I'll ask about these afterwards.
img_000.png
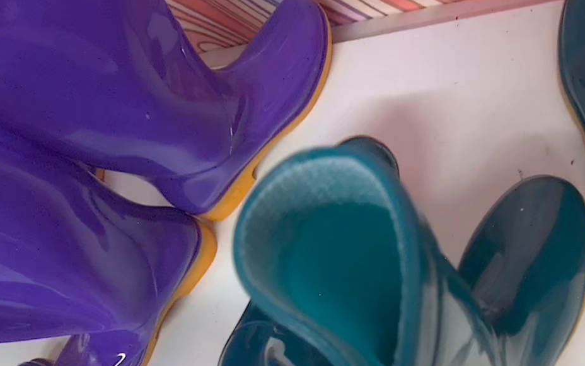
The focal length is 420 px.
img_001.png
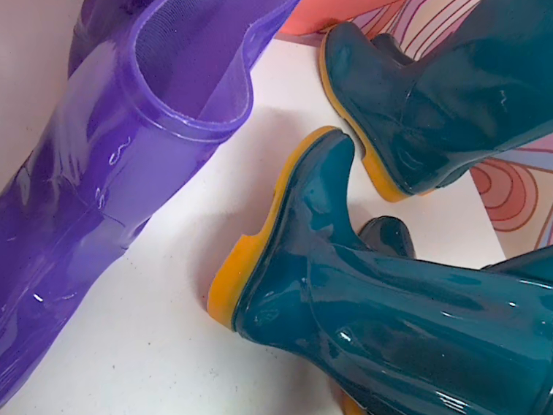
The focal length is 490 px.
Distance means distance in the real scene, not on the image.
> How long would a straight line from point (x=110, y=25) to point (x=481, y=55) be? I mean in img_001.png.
40.1 centimetres.
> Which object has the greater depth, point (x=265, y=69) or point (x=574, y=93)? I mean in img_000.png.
Point (x=265, y=69).
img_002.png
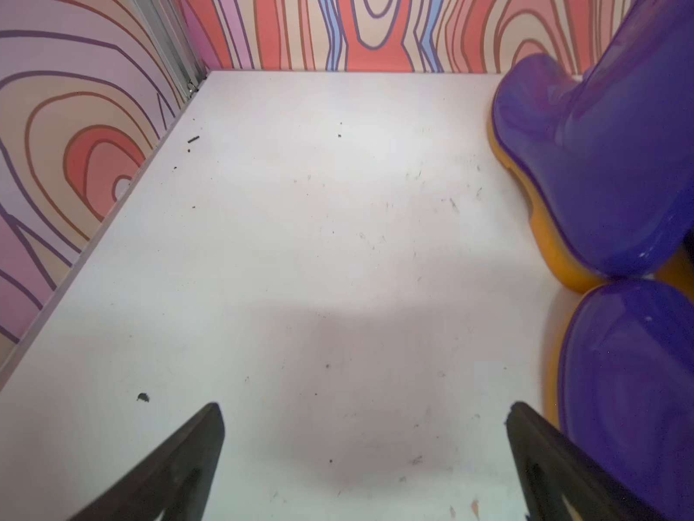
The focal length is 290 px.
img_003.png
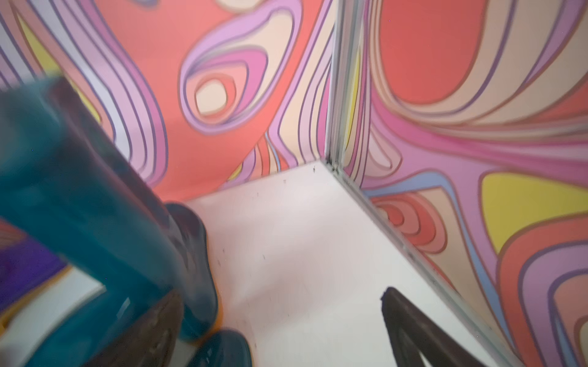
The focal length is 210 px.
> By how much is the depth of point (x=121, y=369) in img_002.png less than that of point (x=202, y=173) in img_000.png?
20.5 centimetres.
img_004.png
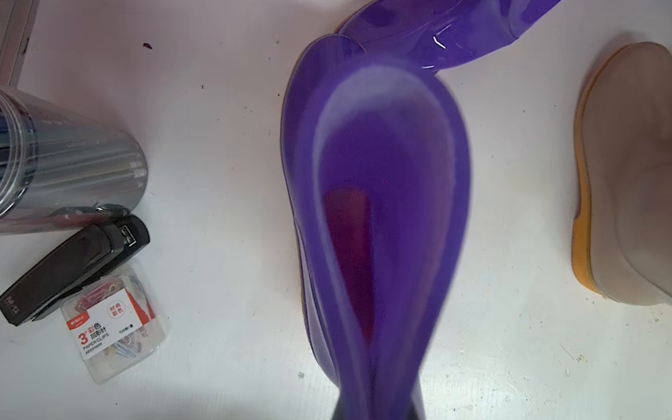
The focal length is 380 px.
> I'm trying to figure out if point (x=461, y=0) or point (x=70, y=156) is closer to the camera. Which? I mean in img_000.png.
Point (x=70, y=156).
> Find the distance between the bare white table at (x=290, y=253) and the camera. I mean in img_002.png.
24.2 centimetres.
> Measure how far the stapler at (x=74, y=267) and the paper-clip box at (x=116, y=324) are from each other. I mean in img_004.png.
5.4 centimetres.
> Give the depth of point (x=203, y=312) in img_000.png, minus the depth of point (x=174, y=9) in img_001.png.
26.2 centimetres.
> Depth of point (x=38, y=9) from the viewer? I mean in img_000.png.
28.2 centimetres.
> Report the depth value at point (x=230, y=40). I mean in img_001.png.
22.1 centimetres.
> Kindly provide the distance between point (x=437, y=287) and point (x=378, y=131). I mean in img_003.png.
25.5 centimetres.
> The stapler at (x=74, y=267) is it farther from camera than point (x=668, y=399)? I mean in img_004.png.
No.
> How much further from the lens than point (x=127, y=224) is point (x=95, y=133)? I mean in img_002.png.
5.5 centimetres.
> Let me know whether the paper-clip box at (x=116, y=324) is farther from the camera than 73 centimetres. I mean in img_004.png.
No.
